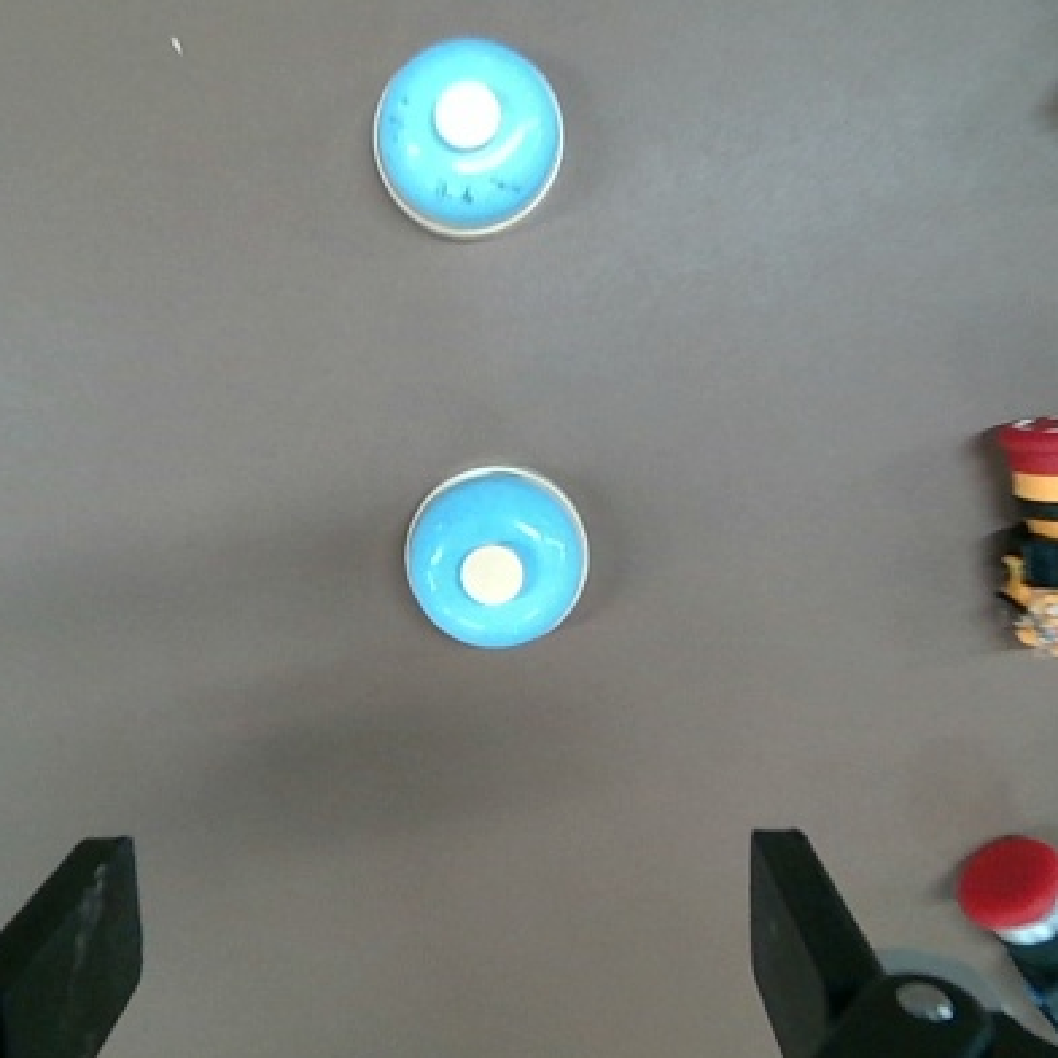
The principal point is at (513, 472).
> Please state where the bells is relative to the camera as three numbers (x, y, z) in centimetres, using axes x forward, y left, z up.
(31.8, 1.3, 10.3)
